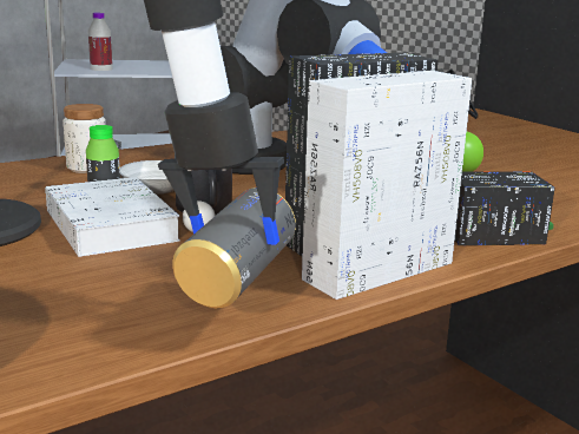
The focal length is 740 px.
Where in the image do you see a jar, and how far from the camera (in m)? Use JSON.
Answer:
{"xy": [79, 132], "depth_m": 1.131}

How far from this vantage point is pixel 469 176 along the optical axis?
92.9 centimetres

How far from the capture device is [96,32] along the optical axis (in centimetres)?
200.6

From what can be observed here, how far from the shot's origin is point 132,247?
34.50 inches

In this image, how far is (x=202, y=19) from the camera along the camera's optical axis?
58.0cm

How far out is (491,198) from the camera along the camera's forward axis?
892 millimetres

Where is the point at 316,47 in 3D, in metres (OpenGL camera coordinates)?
(0.039, 0.237, -1.041)

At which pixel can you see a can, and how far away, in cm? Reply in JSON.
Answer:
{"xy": [230, 250], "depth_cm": 62.0}

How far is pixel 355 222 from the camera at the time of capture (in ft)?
2.429

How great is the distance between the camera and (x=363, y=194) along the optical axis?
73.6cm

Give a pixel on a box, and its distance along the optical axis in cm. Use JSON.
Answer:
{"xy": [504, 209], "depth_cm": 89.8}

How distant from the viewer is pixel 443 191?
0.809 m

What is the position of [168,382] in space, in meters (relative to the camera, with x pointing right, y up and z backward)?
(-0.103, -0.141, -0.635)
